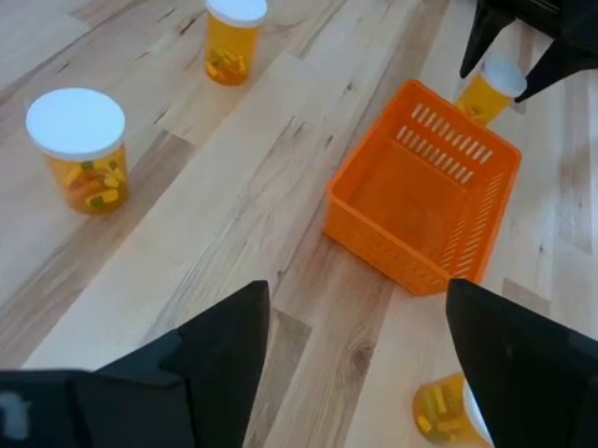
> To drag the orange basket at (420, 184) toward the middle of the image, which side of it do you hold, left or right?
left
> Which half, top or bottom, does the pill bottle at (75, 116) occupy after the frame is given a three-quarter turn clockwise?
bottom
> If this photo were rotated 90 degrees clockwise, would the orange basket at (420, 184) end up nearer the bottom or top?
bottom
